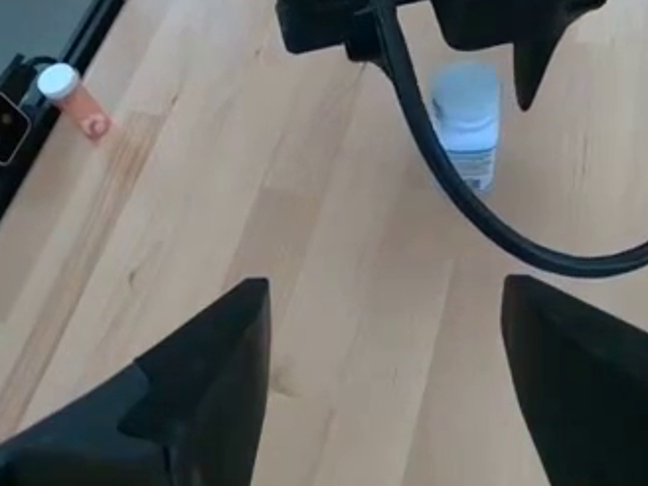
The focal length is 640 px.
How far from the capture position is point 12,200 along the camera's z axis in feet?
1.595

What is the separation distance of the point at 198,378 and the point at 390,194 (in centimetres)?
36.6

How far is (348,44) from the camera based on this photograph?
0.298 meters

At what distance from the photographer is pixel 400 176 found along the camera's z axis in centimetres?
43.4

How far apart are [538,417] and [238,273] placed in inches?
13.37

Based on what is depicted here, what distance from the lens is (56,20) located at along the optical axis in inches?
68.86

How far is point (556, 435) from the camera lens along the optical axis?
9.3cm

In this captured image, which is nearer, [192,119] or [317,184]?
[317,184]

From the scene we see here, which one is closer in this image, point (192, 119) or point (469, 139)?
point (469, 139)

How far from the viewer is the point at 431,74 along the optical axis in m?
0.464

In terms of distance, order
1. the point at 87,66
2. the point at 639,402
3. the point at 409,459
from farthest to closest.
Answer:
the point at 87,66, the point at 409,459, the point at 639,402

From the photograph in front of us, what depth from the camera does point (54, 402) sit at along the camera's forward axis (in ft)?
1.352

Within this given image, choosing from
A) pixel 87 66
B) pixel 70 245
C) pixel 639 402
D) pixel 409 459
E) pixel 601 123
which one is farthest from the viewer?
pixel 87 66

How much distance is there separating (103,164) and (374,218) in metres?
0.213

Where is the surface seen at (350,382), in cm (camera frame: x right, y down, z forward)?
(1.6, 8.1, 38.4)

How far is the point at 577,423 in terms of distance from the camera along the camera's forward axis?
86mm

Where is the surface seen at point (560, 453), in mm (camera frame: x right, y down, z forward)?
(33, 30, 92)

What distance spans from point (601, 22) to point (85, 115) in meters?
0.392

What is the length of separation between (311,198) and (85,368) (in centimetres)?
18.3

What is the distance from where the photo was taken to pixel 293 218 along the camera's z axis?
43.6 centimetres

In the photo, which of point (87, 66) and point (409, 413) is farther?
point (87, 66)

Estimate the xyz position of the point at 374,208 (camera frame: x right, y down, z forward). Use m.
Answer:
(0.034, -0.024, 0.428)

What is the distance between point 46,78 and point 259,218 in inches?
7.16
